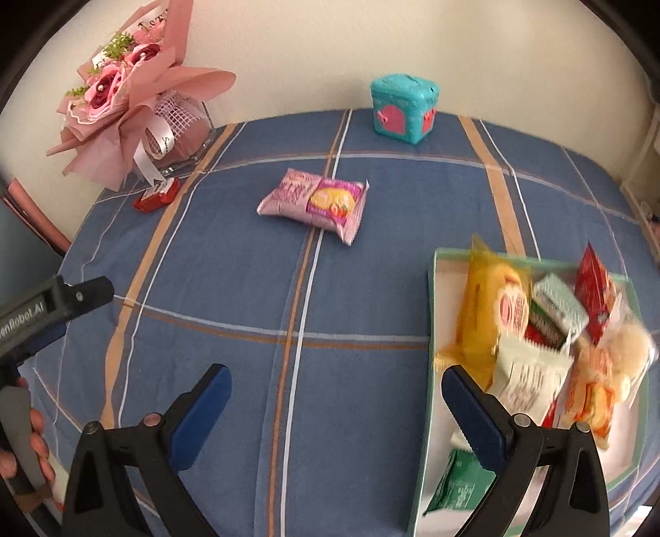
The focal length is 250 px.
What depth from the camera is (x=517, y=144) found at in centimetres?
28.8

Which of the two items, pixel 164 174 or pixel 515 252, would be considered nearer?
pixel 515 252

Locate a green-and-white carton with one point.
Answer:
(557, 305)

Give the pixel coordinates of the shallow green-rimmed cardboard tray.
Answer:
(436, 313)

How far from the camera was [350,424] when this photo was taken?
0.548ft

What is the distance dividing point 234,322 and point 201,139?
361mm

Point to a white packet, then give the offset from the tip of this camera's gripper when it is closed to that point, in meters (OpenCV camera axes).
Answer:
[528, 380], offset (0.119, 0.018, -0.012)

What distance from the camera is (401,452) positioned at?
6.03 inches

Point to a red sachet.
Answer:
[594, 289]

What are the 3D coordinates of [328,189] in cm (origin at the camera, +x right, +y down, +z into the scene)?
(-0.5, -9.4, 22.2)

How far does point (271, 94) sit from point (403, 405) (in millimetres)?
497

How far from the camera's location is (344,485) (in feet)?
0.480

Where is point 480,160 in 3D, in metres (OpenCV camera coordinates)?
(0.197, -0.177, 0.268)

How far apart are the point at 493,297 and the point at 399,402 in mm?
99

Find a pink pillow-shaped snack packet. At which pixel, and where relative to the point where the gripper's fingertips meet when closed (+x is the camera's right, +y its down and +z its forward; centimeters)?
[313,200], offset (-2.0, -12.0, 9.2)

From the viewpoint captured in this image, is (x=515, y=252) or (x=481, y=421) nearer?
(x=481, y=421)

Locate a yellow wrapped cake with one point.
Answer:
[491, 305]

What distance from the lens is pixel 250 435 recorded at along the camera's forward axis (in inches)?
6.67

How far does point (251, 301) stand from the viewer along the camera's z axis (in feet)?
0.725

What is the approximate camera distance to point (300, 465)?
0.512ft

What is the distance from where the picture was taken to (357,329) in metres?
0.199

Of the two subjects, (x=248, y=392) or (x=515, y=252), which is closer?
(x=248, y=392)

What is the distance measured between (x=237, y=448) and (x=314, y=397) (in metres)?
0.080
